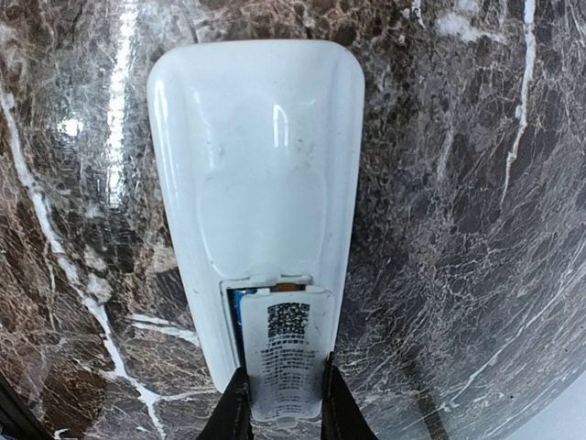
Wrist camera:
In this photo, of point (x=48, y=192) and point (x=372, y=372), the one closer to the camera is point (x=48, y=192).
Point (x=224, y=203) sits 67 millimetres from the camera.
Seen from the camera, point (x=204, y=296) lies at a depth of 80 millimetres.
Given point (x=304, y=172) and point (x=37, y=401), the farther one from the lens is point (x=37, y=401).
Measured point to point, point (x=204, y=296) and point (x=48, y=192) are 63 millimetres apart.
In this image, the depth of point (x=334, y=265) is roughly 82 millimetres.
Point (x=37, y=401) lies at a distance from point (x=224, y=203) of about 231 millimetres.
